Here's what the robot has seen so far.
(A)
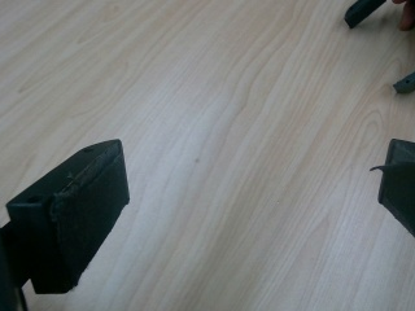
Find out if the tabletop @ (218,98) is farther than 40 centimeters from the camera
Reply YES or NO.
NO

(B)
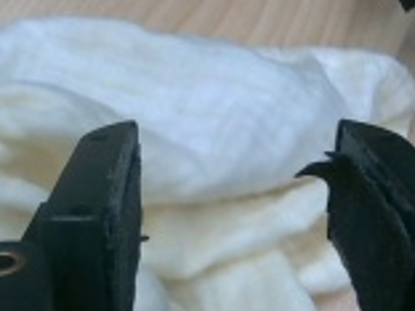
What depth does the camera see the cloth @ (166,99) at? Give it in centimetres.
18 centimeters

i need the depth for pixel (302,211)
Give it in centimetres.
18 centimeters

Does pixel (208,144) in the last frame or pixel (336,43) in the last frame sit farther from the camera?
pixel (336,43) in the last frame

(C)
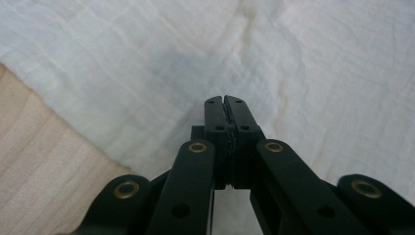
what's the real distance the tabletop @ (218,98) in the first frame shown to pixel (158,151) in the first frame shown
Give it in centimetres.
8 centimeters

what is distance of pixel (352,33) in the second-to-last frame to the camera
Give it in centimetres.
26 centimeters

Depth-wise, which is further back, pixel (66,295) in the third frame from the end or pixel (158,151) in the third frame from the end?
pixel (158,151) in the third frame from the end

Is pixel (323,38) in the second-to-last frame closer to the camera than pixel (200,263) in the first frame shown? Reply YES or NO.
NO

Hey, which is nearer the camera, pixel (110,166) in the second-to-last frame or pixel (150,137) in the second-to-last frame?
pixel (110,166) in the second-to-last frame

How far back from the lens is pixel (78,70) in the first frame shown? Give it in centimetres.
29 centimeters

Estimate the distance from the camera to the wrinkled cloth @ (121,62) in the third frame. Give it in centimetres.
12 centimeters

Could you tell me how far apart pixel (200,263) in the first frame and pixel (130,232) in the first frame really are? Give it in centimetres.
6 centimeters

